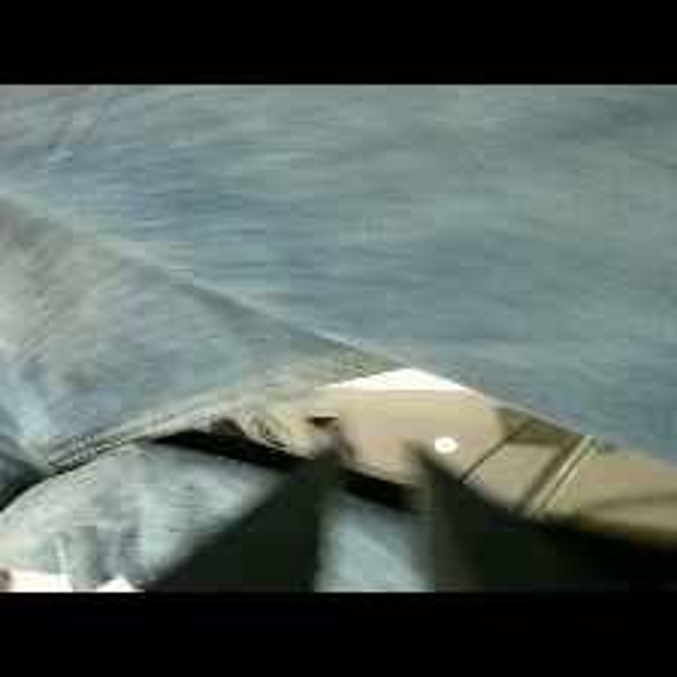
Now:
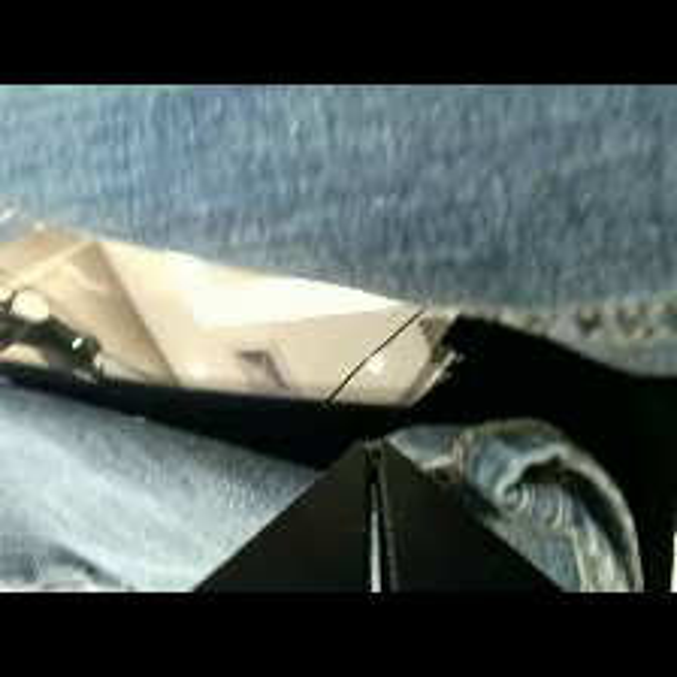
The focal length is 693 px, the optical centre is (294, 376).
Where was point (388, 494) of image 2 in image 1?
on the gripper
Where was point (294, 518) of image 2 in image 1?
on the gripper
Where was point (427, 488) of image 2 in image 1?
on the gripper
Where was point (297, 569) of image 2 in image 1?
on the gripper
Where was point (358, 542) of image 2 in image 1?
on the gripper
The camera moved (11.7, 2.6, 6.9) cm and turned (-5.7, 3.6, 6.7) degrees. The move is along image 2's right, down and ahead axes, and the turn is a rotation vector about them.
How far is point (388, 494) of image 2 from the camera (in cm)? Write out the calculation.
In image 1: it moves with the camera, so can't triangulate
Depth by eye ~ 13.5 cm
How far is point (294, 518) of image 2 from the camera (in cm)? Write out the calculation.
In image 1: it moves with the camera, so can't triangulate
Depth by eye ~ 12.1 cm
